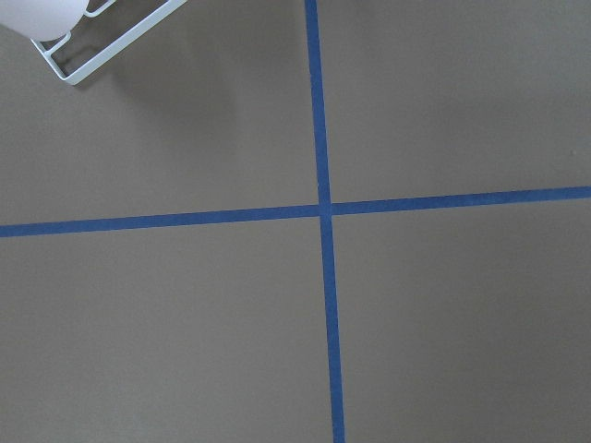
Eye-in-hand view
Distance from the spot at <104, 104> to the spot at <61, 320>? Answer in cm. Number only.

18.7

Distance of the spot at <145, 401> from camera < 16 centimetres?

no

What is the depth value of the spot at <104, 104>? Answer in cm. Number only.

36.3

